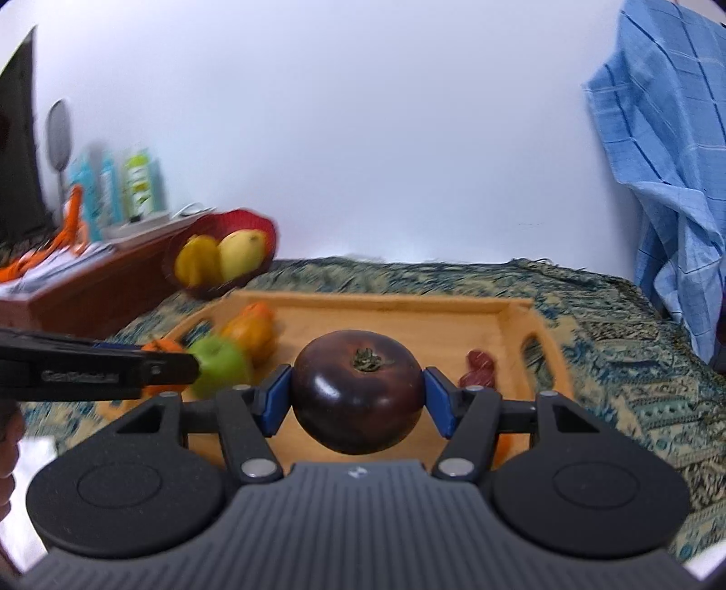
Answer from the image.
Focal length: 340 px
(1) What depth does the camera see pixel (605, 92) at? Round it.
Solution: 45 centimetres
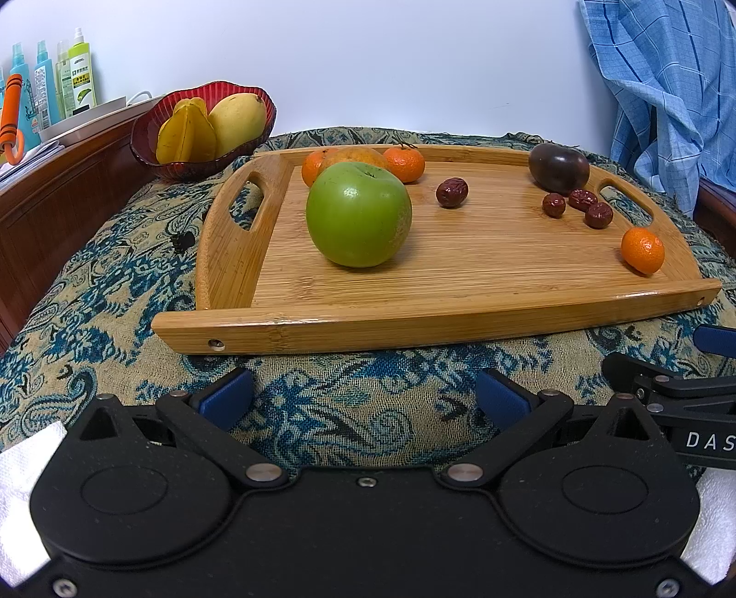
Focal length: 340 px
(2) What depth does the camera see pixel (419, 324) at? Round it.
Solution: 15 centimetres
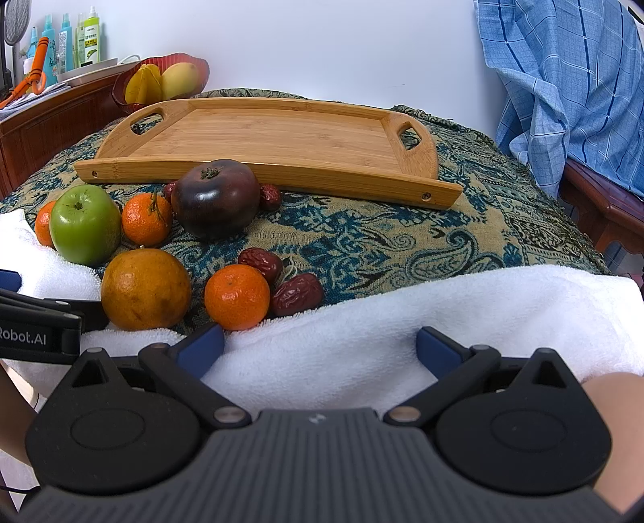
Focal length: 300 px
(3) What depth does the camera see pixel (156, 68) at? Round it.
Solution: 43 centimetres
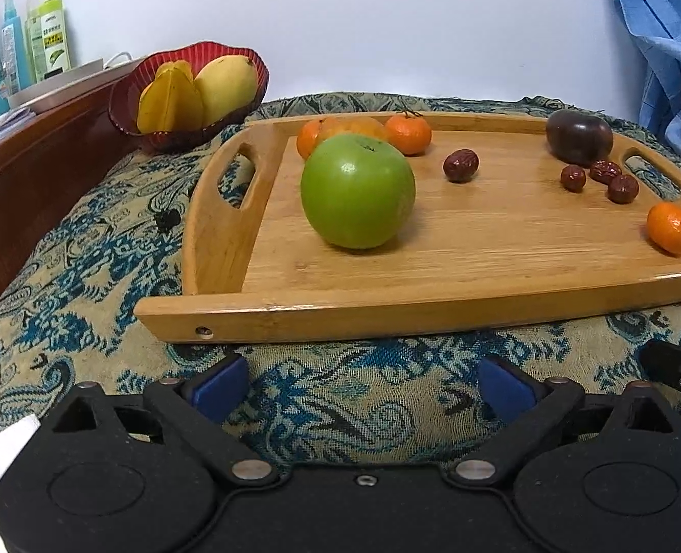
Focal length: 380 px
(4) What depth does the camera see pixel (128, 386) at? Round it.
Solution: 16 centimetres
